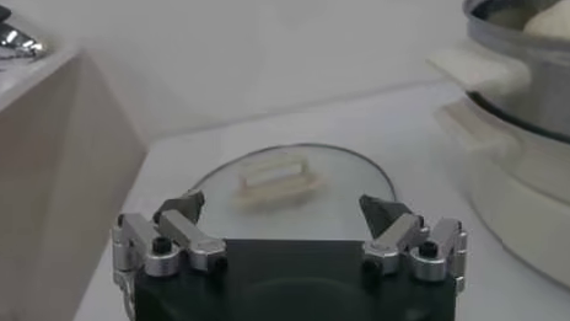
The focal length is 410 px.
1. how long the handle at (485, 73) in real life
Estimated 7.5 cm.
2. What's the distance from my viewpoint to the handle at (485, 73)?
29.7 cm.
